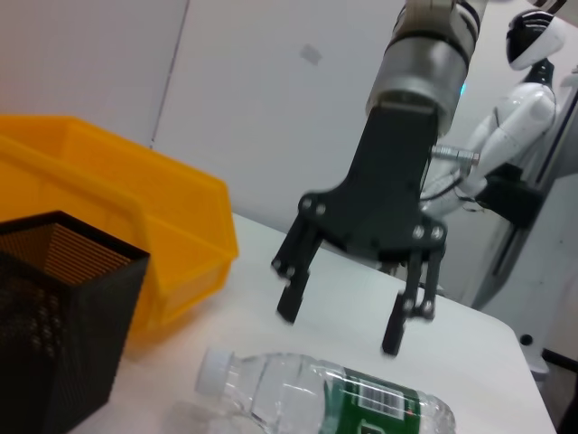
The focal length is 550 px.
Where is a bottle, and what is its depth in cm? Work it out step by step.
Pixel: (334, 398)
Edges: (199, 393), (424, 393)
Span in pixels = 424 - 199 = 225 px
Real span ≈ 15.5 cm
Depth = focal length * real span / span in pixels = 550 * 15.5 / 225 = 37.9 cm
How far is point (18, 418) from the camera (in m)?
0.302
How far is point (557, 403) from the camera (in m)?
2.481
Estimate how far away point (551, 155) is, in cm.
193.7
